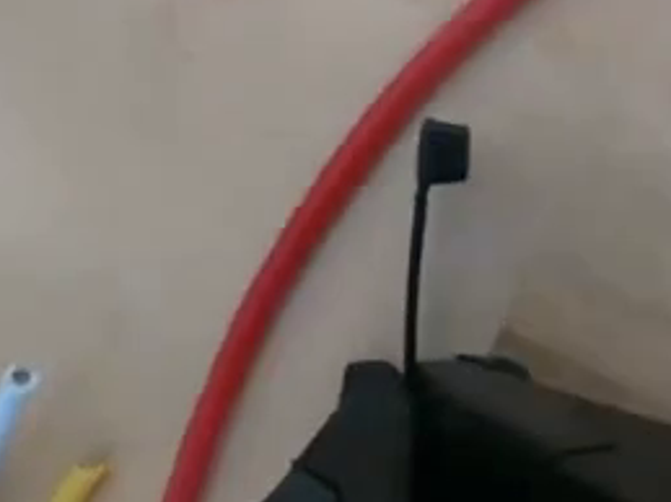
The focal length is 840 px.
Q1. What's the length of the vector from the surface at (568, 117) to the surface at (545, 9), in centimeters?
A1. ~1.4cm

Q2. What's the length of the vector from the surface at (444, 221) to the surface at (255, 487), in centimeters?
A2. ~4.5cm

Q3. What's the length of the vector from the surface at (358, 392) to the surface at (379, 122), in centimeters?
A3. ~3.6cm

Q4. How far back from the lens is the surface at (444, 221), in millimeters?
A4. It's 106mm away.

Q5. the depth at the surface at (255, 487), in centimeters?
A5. Estimated at 11.5cm.

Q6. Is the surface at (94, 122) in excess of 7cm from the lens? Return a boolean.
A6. true

